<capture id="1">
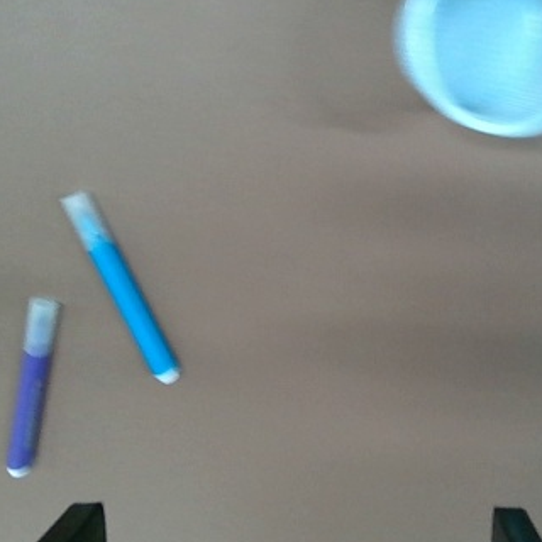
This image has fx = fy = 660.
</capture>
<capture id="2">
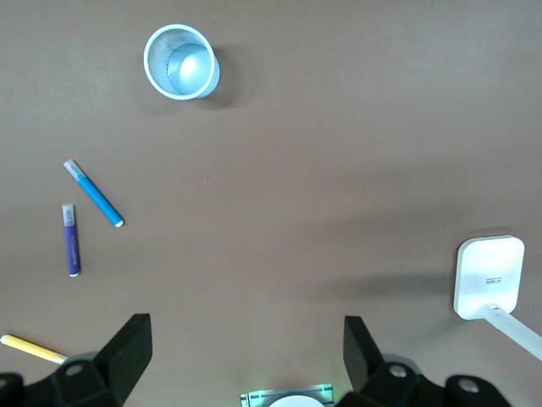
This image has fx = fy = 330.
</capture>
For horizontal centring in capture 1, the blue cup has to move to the left.
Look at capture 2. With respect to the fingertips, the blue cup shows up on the left side of the frame.
